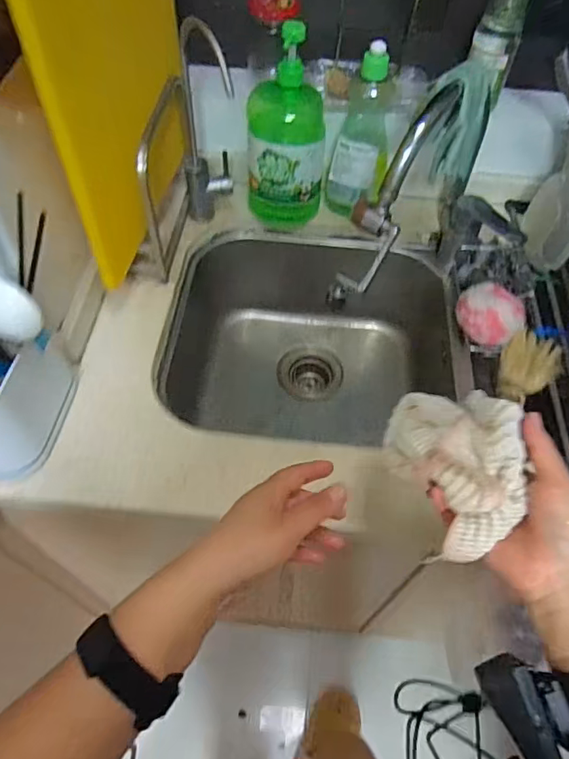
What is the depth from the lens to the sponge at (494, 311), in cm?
71.5
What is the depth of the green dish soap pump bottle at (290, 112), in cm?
76.2
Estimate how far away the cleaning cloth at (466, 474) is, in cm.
39.4
